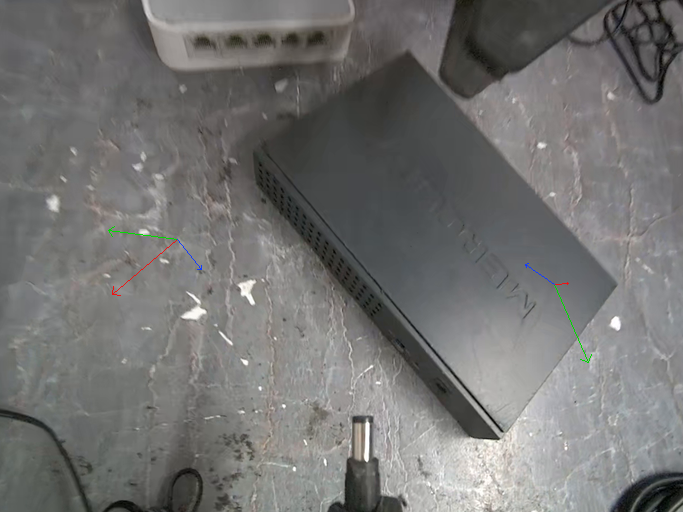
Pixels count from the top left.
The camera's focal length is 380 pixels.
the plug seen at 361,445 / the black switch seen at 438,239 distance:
110 mm
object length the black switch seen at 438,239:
158 mm
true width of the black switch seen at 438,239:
105 mm
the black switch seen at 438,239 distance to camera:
175 mm
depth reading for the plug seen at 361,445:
91 mm
